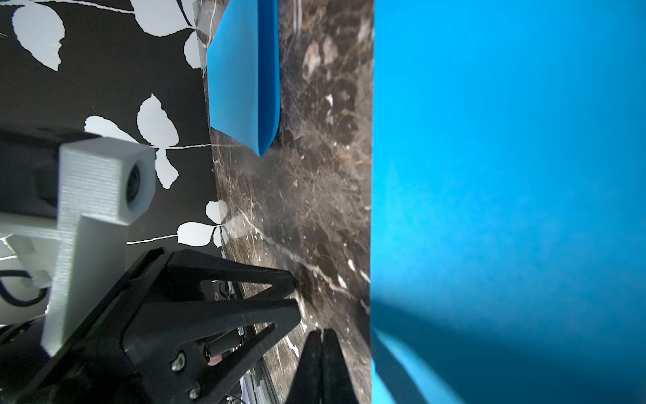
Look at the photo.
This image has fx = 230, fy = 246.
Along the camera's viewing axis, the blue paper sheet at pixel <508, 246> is 4.6 cm out.
